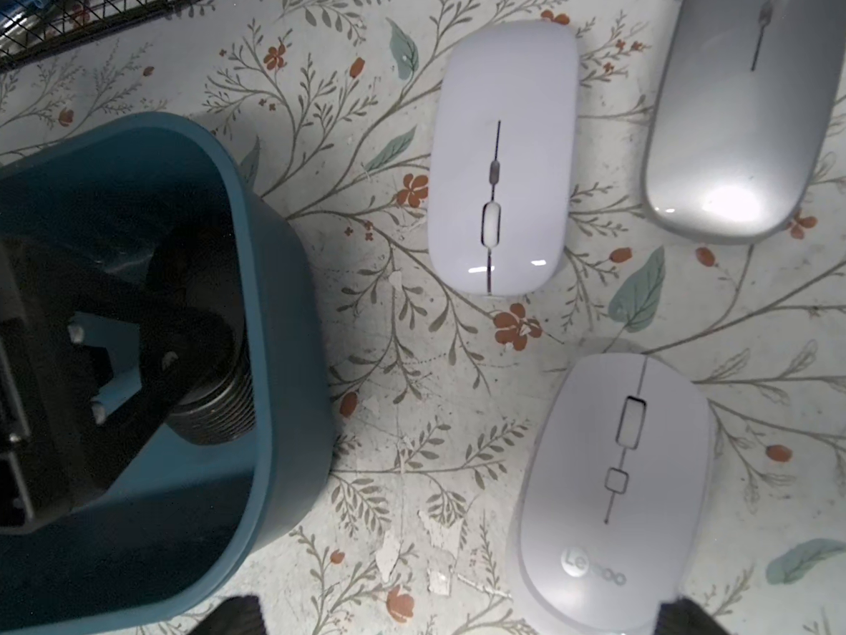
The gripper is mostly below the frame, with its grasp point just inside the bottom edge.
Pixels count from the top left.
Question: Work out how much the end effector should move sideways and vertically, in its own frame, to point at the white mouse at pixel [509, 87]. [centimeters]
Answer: Right: 1.6 cm; up: 8.9 cm.

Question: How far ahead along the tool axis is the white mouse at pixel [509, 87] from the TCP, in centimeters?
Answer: 15.5 cm.

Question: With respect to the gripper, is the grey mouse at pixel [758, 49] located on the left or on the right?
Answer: Right.

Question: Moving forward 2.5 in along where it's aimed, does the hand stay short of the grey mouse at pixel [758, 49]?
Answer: Yes.

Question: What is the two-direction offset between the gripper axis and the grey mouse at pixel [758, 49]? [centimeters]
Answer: Right: 10.2 cm; up: 10.1 cm.

